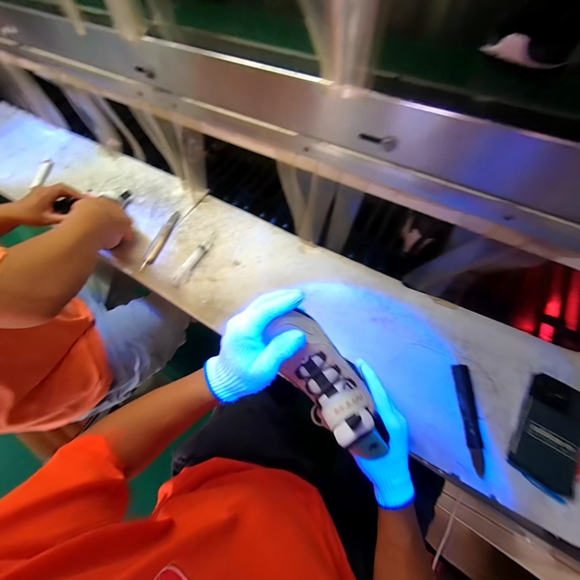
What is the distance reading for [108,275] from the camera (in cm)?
87.2

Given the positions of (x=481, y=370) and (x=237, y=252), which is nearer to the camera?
(x=481, y=370)

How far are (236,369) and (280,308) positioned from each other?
0.309ft

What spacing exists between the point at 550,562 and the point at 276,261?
72.1 centimetres

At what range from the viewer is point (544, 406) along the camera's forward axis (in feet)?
1.373

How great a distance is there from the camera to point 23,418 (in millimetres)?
521

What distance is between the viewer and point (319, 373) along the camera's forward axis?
0.322m

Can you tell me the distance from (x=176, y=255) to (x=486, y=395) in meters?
0.714

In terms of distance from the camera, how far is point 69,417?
0.596m

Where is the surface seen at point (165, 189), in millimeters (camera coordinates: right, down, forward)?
(-371, -300, 730)

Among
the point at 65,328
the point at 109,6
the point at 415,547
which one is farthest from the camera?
the point at 65,328

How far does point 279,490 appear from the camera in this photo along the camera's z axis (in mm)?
422

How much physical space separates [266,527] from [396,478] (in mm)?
200

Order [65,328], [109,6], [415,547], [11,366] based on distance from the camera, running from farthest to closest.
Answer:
1. [65,328]
2. [11,366]
3. [109,6]
4. [415,547]

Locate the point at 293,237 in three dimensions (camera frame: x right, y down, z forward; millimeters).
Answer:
(10, -131, 611)

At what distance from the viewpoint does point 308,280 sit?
55.0 cm

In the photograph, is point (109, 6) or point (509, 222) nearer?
point (509, 222)

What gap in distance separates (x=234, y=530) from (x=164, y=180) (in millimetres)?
819

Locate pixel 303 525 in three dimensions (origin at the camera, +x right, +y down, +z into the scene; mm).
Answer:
(21, 384, 400)

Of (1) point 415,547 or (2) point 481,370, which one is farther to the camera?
(2) point 481,370

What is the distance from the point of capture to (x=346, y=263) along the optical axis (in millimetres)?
574

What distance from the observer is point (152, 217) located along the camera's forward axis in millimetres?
692

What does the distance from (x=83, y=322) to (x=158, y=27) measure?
25.20 inches
